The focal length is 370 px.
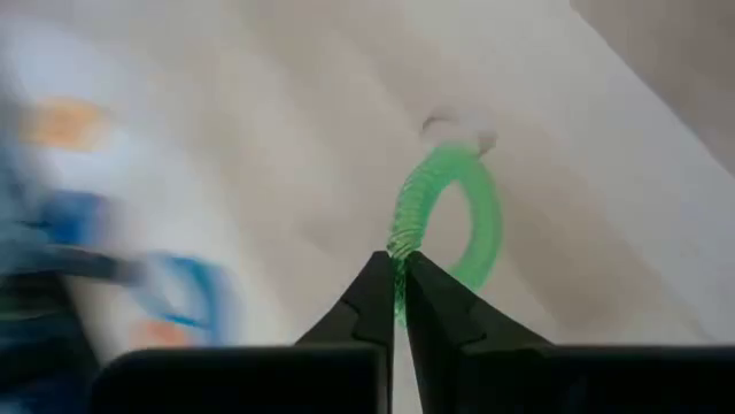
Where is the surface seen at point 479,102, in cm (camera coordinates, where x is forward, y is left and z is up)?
(18.8, -5.7, 5.2)

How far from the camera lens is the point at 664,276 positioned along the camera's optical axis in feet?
0.524

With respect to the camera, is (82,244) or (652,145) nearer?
(652,145)

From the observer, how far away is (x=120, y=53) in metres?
0.297

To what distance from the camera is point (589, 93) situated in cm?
16.9

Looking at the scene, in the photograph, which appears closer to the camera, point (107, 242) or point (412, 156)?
point (412, 156)

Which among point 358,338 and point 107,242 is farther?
point 107,242

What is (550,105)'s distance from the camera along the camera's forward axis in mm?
175

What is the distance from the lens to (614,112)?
0.542ft

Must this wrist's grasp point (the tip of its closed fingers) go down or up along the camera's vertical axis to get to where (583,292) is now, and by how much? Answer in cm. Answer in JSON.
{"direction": "down", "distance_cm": 2.2}

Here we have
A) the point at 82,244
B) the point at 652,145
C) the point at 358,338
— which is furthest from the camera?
the point at 82,244

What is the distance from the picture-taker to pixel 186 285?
10.76 inches

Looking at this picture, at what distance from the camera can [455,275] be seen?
0.195 m

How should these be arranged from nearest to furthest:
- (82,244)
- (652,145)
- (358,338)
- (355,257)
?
(358,338) → (652,145) → (355,257) → (82,244)

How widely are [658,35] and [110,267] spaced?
0.381 meters

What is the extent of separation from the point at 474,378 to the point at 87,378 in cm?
38.7

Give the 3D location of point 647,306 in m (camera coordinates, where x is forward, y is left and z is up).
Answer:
(0.162, -0.123, -0.045)

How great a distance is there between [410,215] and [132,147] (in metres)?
0.234

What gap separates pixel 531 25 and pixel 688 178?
0.316 feet

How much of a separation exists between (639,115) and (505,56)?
0.064 meters

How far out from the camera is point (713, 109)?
5.97 inches

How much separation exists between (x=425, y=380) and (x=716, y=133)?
0.162 meters

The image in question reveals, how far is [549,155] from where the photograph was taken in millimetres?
176

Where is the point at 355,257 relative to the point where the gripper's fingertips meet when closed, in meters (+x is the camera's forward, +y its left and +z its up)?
(0.109, 0.017, -0.012)

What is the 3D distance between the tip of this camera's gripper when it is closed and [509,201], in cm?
9.8

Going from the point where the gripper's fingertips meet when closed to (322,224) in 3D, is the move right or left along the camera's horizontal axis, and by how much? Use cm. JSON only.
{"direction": "left", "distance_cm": 3.7}

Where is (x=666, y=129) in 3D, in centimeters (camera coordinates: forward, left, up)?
(15.8, -12.8, 3.2)
